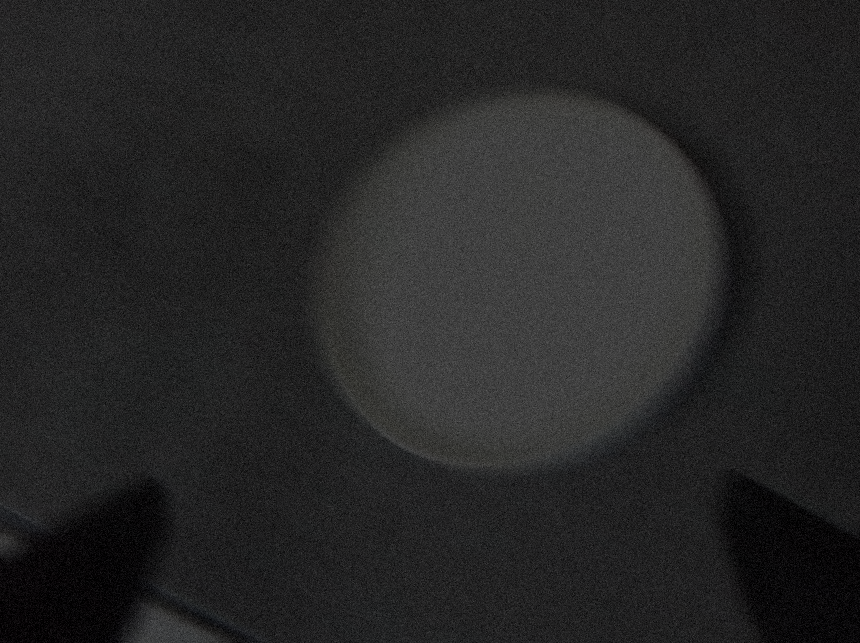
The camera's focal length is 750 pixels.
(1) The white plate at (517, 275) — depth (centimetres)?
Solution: 40.0 centimeters.
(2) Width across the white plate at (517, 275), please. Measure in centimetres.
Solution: 21.2 centimeters.
